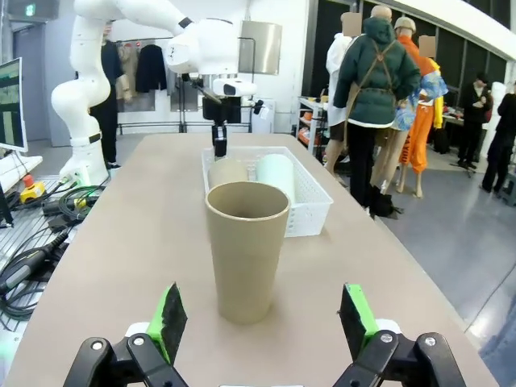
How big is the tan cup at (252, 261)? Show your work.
Actual span ≈ 17.1 cm
Edge pixels: (246, 181), (257, 321)
Span in pixels = √((257 - 246)² + (321 - 181)²) = 140 px
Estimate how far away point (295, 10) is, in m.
3.415
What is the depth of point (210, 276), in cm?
41.4
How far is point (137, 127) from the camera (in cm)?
382.7
